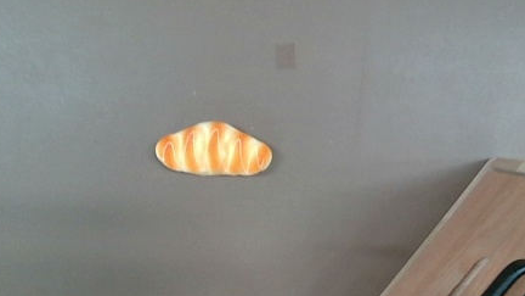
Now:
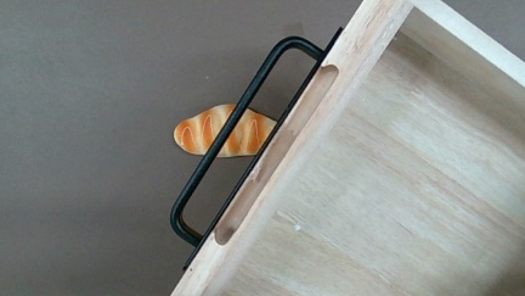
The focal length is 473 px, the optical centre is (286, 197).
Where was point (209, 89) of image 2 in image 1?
[195, 105]
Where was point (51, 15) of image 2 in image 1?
[40, 20]
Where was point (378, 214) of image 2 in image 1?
moved
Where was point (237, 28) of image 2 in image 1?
[227, 45]
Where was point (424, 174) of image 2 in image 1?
moved
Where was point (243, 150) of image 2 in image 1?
[226, 169]
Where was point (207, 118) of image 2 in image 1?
[190, 135]
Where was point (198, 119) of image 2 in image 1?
[181, 136]
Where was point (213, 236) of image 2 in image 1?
moved
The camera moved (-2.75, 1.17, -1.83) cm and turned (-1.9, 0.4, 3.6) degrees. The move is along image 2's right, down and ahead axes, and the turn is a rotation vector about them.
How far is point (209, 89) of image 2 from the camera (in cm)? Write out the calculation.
Same point in image 1: (195, 105)
Lens distortion: small
Without the rotation = (195, 105) rotated by (1.9, -0.4, -3.6) degrees = (185, 95)
Disparity in x = 185 − 209 = -24 px
Pixels from centre = 185 − 286 = -101 px
Depth = (focal length × move right − pixels from centre × move ahead) ÷ disparity = (473 × (-2.75) − (-101) × (-1.83)) ÷ (-24) = (-1300.75 − 184.83) ÷ (-24) = -1485.58 ÷ (-24) = 61.9 cm
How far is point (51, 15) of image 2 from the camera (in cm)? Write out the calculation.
Same point in image 1: (40, 20)
Lens distortion: small
Without the rotation = (40, 20) rotated by (1.9, -0.4, -3.6) degrees = (21, 17)
Disparity in x = 21 − 51 = -30 px
Pixels from centre = 21 − 286 = -265 px
Depth = (focal length × move right − pixels from centre × move ahead) ÷ disparity = (473 × (-2.75) − (-265) × (-1.83)) ÷ (-30) = (-1300.75 − 484.95) ÷ (-30) = -1785.7 ÷ (-30) = 59.5 cm
